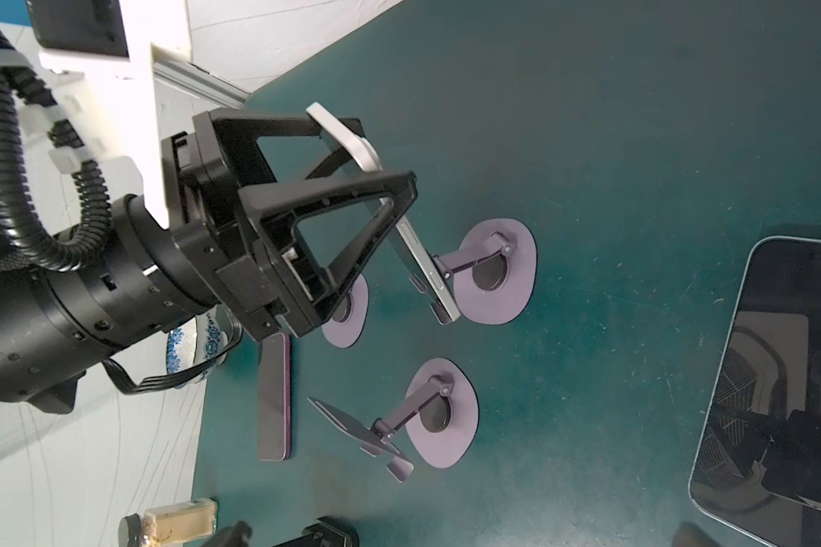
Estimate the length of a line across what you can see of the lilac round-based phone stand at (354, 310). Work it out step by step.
Real size: about 7.6 cm
Edges: (331, 344), (368, 292)
Apparent size = sqrt((368 - 331)^2 + (344 - 292)^2) = 64 px
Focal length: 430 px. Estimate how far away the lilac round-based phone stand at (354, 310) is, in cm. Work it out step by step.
Depth = focal length * real size / apparent size = 430 * 7.6 / 64 = 51.1 cm
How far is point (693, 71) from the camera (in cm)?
28.2
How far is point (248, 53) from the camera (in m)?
0.636
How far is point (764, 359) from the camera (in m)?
0.235
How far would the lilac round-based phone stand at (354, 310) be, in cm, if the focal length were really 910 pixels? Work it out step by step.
Depth = focal length * real size / apparent size = 910 * 7.6 / 64 = 108.1 cm
